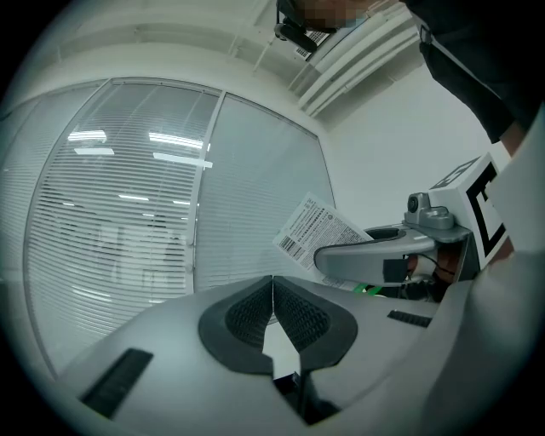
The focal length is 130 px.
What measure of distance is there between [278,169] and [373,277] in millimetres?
838

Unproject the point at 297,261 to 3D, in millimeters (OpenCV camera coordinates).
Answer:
(26, 45, 128)

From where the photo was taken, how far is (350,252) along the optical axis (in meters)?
0.094

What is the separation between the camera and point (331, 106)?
142.0 cm

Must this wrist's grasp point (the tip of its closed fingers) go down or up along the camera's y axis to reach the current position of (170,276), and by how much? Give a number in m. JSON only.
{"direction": "down", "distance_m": 0.177}

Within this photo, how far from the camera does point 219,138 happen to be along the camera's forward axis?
65.7 centimetres

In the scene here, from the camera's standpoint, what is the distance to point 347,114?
1209 mm

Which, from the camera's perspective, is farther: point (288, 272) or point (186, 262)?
point (288, 272)

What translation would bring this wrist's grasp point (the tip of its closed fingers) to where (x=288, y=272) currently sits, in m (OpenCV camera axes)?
(0.079, 0.253, 0.565)

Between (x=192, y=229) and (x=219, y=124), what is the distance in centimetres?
67.0

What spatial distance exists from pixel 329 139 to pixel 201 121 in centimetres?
142.6

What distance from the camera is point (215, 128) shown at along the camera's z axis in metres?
0.659

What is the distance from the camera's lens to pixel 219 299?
0.217 ft

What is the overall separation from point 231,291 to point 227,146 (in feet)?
2.594

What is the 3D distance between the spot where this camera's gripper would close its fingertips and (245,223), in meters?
0.532

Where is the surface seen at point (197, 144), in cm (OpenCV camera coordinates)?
(-40.5, -39.5, 57.8)

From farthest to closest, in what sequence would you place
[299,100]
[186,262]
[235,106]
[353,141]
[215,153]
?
[299,100]
[353,141]
[235,106]
[215,153]
[186,262]

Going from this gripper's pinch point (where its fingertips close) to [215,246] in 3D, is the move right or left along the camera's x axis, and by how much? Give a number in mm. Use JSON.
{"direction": "left", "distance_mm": 256}

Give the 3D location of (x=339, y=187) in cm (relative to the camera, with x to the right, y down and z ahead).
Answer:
(66.1, -29.6, 117.3)

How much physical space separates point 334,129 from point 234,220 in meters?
1.654

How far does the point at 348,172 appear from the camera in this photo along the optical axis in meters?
1.122

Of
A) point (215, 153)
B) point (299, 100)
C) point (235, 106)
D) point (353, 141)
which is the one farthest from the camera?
point (299, 100)

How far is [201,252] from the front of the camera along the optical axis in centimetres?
48.5

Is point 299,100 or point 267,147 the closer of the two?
point 267,147

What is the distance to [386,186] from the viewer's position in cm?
83.3

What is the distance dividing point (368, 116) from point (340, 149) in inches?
20.30
